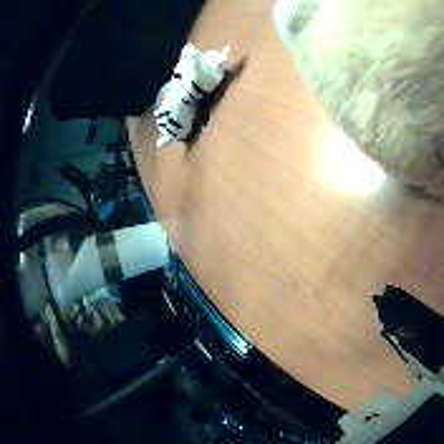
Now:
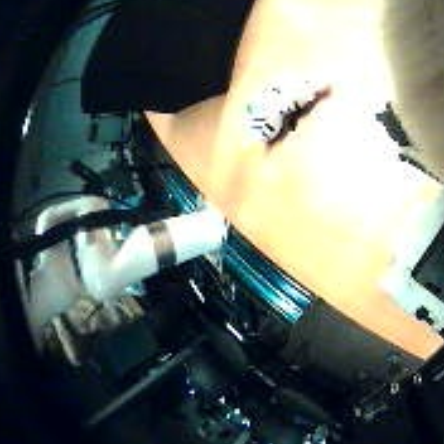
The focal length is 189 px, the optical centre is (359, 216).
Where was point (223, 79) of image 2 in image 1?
[165, 78]
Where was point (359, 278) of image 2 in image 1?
[286, 333]
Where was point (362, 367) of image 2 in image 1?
hidden
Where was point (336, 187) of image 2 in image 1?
[243, 202]
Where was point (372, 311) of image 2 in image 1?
[310, 373]
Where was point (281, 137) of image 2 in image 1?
[196, 135]
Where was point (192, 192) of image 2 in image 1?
[150, 202]
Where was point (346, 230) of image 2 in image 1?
[260, 266]
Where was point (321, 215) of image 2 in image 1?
[232, 241]
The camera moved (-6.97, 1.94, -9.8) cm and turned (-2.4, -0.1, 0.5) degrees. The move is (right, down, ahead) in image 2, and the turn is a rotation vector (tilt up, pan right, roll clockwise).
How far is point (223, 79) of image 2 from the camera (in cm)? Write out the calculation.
Match in image 1: (165, 78)
Lens distortion: too large to triangulate
Depth by eye ≈ 24.7 cm
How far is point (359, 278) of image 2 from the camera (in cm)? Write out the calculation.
Match in image 1: (286, 333)
Lens distortion: too large to triangulate
Depth by eye ≈ 26.3 cm
